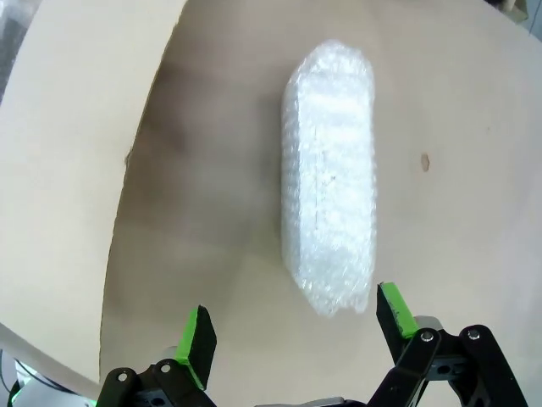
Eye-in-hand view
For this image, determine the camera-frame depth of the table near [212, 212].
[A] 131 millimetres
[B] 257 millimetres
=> B
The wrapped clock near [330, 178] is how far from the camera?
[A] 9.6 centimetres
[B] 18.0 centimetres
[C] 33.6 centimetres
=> B
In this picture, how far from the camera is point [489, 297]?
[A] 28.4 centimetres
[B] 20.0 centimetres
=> A
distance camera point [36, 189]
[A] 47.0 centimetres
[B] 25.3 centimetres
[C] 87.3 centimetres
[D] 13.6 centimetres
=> D
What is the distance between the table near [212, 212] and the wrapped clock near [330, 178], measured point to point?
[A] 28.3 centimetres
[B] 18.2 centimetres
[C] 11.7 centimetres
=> C
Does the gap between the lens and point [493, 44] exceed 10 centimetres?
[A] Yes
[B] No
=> A
